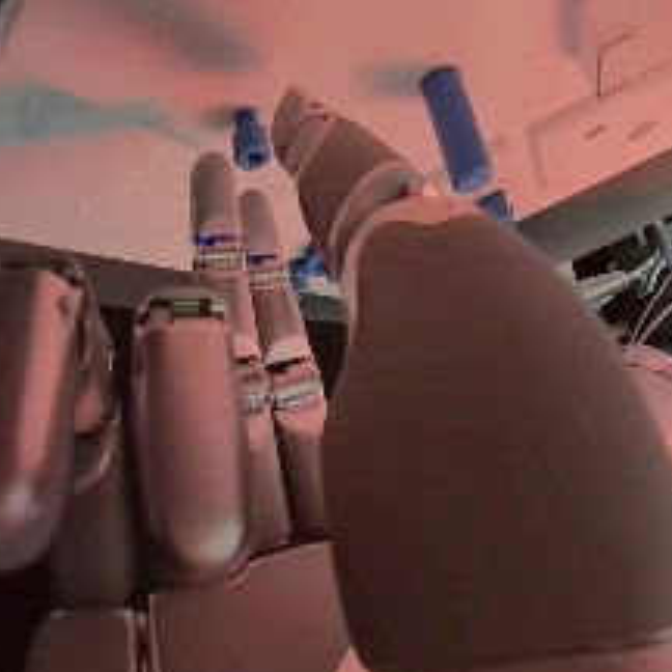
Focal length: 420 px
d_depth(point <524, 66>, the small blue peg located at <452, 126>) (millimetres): 23
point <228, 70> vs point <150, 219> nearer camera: point <228, 70>
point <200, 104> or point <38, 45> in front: point <38, 45>
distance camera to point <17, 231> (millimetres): 169
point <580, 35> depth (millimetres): 145
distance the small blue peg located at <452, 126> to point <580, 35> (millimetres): 78
